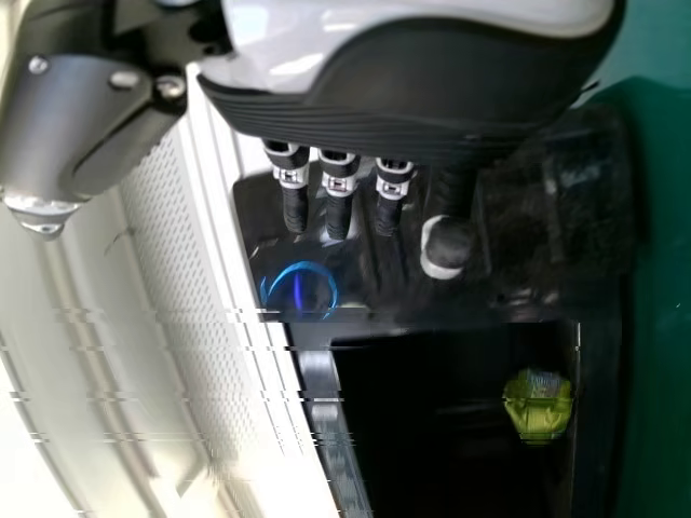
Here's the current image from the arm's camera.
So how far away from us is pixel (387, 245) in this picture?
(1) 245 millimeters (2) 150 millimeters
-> (1)
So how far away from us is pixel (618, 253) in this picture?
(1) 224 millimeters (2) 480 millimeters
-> (1)
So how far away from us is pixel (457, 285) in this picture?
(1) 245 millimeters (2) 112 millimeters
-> (1)
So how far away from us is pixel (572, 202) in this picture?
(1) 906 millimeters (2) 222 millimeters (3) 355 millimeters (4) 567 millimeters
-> (2)
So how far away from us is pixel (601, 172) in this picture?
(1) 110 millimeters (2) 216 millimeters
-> (2)
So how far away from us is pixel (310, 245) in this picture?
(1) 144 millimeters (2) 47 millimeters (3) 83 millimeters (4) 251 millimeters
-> (4)
